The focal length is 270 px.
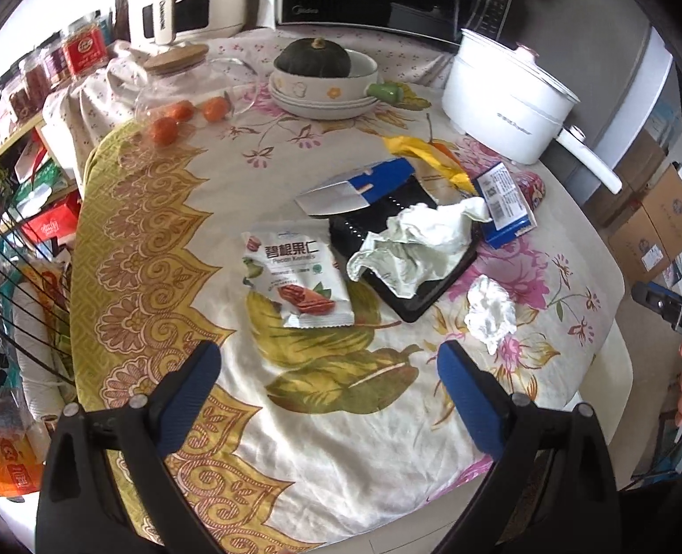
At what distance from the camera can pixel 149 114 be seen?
0.222 metres

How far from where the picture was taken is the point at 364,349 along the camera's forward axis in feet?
0.659

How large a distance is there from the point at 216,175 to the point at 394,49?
1.386 feet

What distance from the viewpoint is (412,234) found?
0.162m

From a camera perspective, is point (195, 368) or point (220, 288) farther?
point (220, 288)

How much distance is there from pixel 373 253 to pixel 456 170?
10.7cm

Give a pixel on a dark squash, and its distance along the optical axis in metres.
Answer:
[314, 59], 0.258 metres

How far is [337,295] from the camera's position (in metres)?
0.202

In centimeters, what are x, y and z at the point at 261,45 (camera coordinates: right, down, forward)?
(-12.7, -38.3, 31.2)

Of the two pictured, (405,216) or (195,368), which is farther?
(405,216)

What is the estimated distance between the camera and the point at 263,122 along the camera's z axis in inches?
12.55

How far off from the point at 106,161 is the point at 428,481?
52.0cm

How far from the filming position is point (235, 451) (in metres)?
0.150

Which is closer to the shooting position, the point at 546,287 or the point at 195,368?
the point at 195,368

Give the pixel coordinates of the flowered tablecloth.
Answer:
(322, 441)

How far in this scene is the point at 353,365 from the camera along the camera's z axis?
194 millimetres

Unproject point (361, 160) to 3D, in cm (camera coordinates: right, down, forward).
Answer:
(2.6, -13.8, 30.1)

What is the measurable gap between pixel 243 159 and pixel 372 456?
31.9 cm

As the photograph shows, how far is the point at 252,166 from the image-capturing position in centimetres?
27.4
